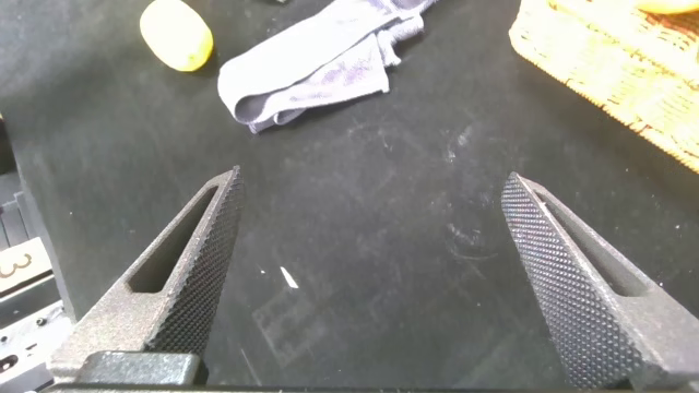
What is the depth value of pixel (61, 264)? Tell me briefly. Maybe 14.3 in.
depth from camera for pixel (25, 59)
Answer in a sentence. The camera is 19.0 in from pixel (25, 59).
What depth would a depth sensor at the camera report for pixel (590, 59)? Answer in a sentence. Pixel (590, 59) sits about 9.6 in away.
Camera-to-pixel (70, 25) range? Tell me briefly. About 18.8 in from the camera.
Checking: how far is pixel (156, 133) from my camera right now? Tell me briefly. About 14.8 in from the camera.
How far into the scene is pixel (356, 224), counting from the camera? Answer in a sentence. I'd estimate 11.3 in.
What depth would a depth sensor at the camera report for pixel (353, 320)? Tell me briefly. About 10.5 in from the camera.
